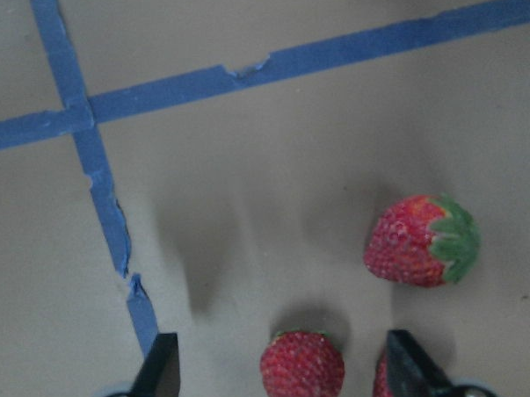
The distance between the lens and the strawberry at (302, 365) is 5.7 inches.
